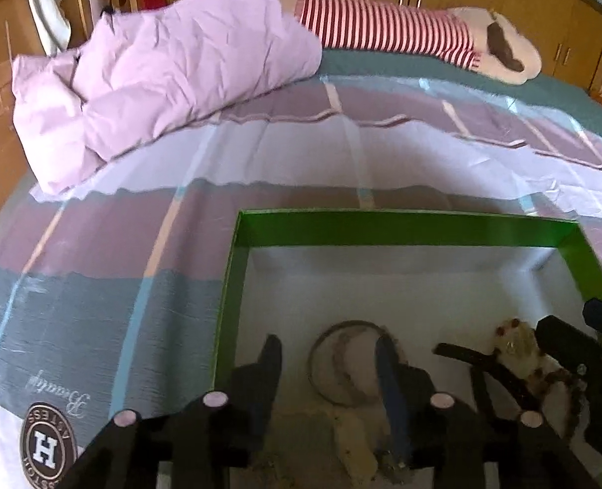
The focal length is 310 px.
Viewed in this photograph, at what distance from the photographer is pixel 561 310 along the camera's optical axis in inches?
7.69

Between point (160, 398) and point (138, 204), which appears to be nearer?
point (160, 398)

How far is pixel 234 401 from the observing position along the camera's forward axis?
0.254ft

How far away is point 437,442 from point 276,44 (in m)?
0.547

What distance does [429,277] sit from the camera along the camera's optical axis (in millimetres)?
230

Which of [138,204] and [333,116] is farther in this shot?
[333,116]

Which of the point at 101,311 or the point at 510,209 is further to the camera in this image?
the point at 510,209

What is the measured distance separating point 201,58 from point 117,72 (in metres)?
0.136

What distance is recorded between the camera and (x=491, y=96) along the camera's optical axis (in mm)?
502

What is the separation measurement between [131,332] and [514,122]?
66.2 cm

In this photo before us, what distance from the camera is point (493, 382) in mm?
174

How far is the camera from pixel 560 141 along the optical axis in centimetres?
42.7

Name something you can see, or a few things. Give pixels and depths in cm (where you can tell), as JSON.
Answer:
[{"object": "pale flower brooch", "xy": [521, 352], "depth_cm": 18.4}, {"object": "silver bangle", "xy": [327, 372]}, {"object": "green-walled box", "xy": [397, 228], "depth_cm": 19.6}, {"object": "pink quilt", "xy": [167, 68], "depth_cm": 36.1}]

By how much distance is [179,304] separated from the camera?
0.229 meters

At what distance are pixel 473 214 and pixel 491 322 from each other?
93 millimetres

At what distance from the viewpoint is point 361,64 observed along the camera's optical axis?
0.609 meters

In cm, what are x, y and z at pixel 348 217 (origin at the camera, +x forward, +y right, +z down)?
(19.1, 3.0, -1.7)

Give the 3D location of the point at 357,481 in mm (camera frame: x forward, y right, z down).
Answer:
(122, 27, 122)
